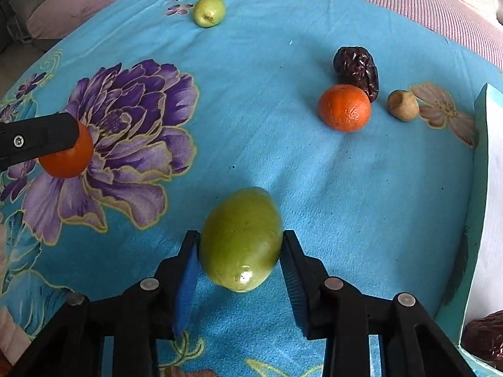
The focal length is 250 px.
[INFO] the floral cloth @ [193, 114] depth from viewpoint (inches): 7
[INFO] range the orange @ [344, 105] to the green fruit @ [242, 230] (inches): 4
[INFO] which nearer the orange @ [344, 105] vs the green fruit @ [242, 230]: green fruit
